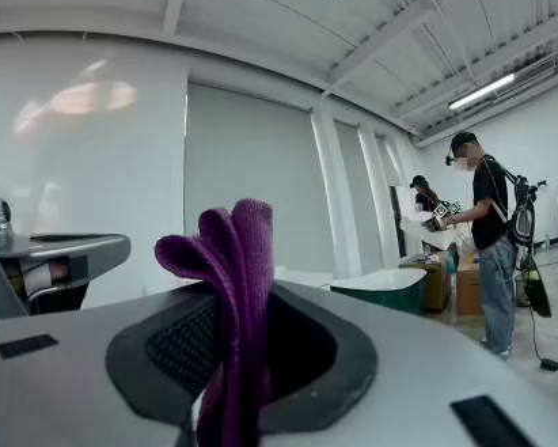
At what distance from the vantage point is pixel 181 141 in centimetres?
129.9

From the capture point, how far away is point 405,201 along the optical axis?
131.25 inches

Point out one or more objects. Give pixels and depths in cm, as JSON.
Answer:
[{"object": "purple cloth", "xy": [223, 296], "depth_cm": 9.1}]

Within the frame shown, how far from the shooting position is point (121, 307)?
0.07 m

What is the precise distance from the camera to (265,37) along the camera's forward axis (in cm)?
147.2

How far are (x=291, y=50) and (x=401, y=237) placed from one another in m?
3.13

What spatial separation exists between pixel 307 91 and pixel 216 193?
1678mm

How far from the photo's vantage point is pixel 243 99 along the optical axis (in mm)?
1838

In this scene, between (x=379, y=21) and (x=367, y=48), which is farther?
(x=367, y=48)

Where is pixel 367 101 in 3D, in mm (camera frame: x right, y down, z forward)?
(1354, -1711, 2588)

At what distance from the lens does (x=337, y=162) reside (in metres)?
2.30

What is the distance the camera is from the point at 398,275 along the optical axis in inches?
73.29

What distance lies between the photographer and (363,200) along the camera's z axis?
9.096 ft

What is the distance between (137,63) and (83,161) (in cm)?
94.6

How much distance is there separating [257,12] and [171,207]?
179.6 cm

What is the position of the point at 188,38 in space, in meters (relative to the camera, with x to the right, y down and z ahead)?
(-0.725, -1.510, 1.154)

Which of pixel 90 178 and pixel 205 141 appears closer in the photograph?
pixel 90 178

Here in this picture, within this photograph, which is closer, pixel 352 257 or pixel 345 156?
pixel 352 257
